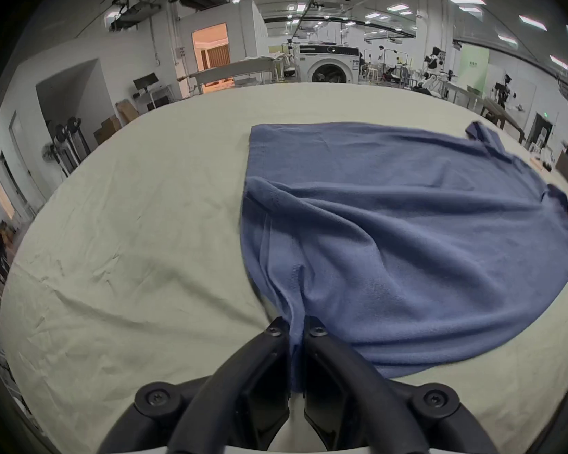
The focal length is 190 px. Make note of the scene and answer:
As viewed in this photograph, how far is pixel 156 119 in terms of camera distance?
526 mm

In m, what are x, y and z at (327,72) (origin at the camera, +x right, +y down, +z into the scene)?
(0.401, -1.558, 1.516)

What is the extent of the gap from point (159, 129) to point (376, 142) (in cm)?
50.7

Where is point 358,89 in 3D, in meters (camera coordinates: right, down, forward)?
(0.263, -0.511, 0.562)

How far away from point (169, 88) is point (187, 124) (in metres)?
6.522

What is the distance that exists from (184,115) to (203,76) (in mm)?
1521

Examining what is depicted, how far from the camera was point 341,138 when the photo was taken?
0.235 metres

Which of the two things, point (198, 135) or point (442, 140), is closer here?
point (442, 140)

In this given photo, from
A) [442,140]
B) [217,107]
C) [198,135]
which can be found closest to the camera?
[442,140]

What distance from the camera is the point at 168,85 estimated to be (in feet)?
13.509

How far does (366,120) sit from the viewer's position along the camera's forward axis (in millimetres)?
302

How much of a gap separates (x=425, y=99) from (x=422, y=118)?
0.458 metres

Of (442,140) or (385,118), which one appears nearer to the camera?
(442,140)

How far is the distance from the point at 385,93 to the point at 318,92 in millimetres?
290

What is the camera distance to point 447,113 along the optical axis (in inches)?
17.32

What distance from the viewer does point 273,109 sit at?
36.8 cm

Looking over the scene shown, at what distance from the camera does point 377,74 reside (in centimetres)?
546.1

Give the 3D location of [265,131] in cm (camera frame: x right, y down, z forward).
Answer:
(-2.8, -13.3, 25.0)

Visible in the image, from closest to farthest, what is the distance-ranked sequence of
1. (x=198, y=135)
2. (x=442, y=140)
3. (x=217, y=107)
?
1. (x=442, y=140)
2. (x=198, y=135)
3. (x=217, y=107)

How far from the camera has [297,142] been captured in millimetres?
234

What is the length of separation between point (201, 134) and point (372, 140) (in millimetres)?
284

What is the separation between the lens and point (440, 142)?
228 millimetres
